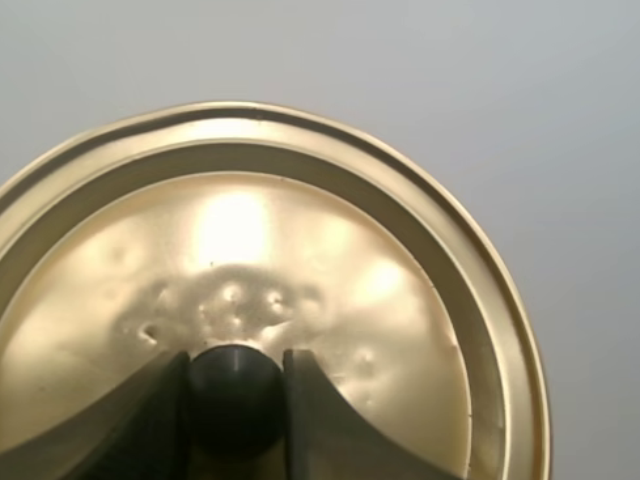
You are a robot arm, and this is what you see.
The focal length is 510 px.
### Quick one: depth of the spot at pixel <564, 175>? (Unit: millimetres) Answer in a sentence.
It's about 246 mm away.

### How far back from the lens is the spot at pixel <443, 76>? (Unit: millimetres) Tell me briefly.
255 mm.

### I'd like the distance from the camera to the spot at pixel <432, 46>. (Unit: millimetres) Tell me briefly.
Looks like 261 mm.

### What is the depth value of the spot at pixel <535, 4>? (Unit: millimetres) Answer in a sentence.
It's about 281 mm away.

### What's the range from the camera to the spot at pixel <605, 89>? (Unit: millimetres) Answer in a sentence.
I'd estimate 268 mm.

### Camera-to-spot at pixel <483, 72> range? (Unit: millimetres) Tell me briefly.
Depth: 260 mm.

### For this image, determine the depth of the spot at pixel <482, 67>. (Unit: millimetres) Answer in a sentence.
It's roughly 261 mm from the lens.

